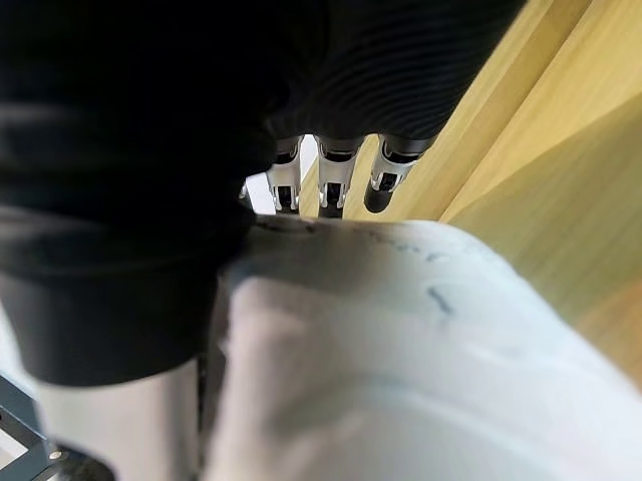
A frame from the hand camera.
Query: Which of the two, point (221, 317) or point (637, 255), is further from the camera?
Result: point (637, 255)
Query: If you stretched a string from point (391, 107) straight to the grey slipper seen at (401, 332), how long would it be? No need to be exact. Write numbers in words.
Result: five centimetres
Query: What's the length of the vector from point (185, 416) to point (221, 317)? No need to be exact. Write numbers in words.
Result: two centimetres
